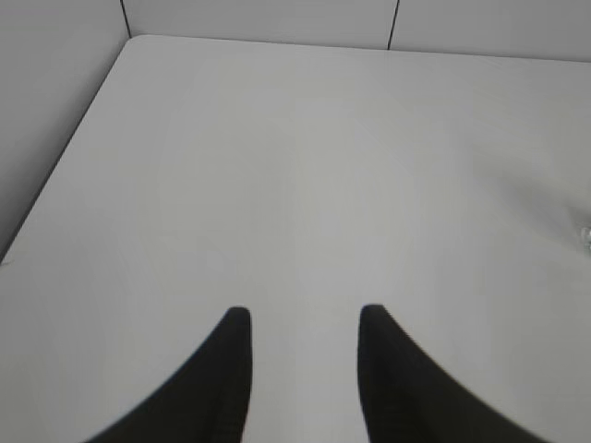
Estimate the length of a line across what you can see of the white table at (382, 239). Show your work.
Physical span ≈ 54.7 cm
Edge pixels: (16, 239), (580, 239)
Apparent span = 580 − 16 = 564 px
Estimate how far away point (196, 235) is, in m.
0.444
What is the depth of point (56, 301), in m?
0.390
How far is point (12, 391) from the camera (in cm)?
33.5
